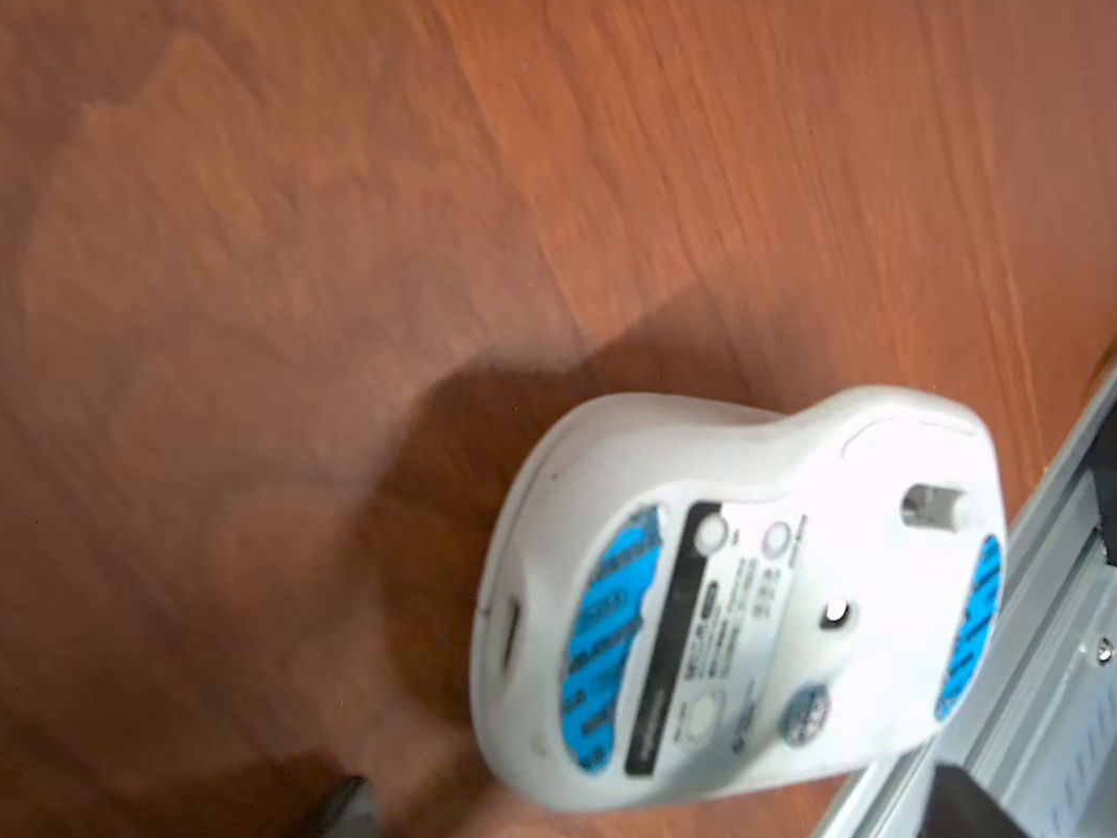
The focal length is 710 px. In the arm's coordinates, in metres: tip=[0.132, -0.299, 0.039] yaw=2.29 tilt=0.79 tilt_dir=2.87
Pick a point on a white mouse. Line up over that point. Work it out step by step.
White mouse: at (735, 594)
Going straight down, the gripper lands at: (660, 787)
Offset right in the picture ≈ 0.009 m
Offset up in the picture ≈ 0.024 m
Picture right, in the arm's axes = (cos(yaw), sin(yaw)) = (cos(2.29), sin(2.29)) = (-0.659, 0.752)
Picture up, in the arm's axes = (-sin(yaw), cos(yaw)) = (-0.752, -0.659)
Move = offset right × picture right + offset up × picture up = 0.009 × (-0.659, 0.752) + 0.024 × (-0.752, -0.659) = (-0.024, -0.009) m
Goal = tip + move = (0.132, -0.299) + (-0.024, -0.009) = (0.108, -0.308) m
Distance to move = √((-0.024)² + (-0.009)²) = 0.026 m
Lined up to begin with (within 0.02 m)? 0.026 ≥ 0.02, so no
